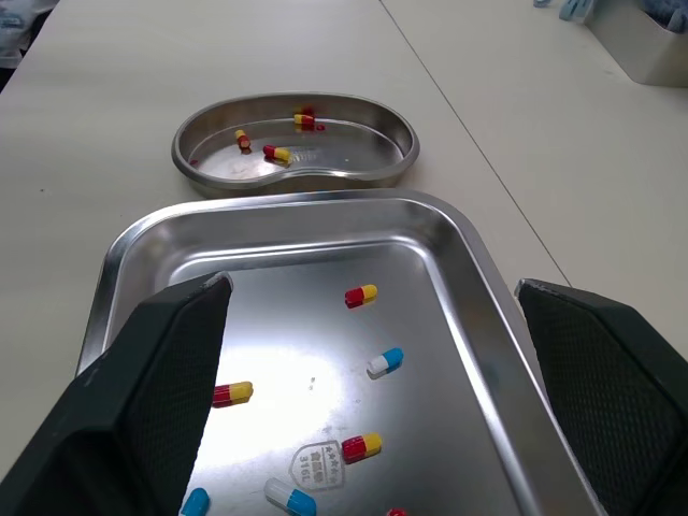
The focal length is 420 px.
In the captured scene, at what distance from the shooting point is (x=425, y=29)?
0.51m

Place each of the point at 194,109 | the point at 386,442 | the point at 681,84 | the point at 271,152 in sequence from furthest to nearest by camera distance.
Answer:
the point at 681,84 → the point at 194,109 → the point at 271,152 → the point at 386,442

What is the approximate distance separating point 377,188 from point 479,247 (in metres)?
0.07

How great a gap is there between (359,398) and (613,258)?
0.20m

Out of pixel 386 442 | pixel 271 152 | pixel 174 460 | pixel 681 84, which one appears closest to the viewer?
pixel 174 460

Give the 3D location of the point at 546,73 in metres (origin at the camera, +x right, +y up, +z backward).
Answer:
(0.224, 0.207, -0.455)

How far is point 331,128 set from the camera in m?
0.35

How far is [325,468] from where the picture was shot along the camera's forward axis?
0.18 meters

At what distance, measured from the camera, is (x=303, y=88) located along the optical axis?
1.278 ft

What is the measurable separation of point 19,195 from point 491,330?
31.0 cm

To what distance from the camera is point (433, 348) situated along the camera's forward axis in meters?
0.22

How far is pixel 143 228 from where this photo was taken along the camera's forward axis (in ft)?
0.76

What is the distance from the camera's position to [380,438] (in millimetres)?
191

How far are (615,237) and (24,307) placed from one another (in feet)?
1.23

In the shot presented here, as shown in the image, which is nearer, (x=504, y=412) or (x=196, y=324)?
(x=196, y=324)

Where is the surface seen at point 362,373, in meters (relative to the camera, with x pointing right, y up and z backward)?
(0.010, -0.057, -0.212)

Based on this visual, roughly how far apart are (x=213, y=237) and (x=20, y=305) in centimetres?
10.7

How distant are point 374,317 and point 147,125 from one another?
0.25m

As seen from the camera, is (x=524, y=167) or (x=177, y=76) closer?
(x=524, y=167)

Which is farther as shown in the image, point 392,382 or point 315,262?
point 315,262

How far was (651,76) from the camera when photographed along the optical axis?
1.488ft

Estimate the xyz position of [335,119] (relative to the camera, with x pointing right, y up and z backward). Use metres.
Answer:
(-0.007, 0.120, -0.356)

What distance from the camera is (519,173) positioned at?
0.33 metres
